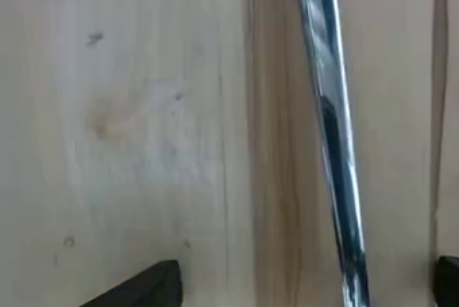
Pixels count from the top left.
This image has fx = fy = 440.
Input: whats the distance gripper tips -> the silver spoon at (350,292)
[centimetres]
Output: 0.9cm away.
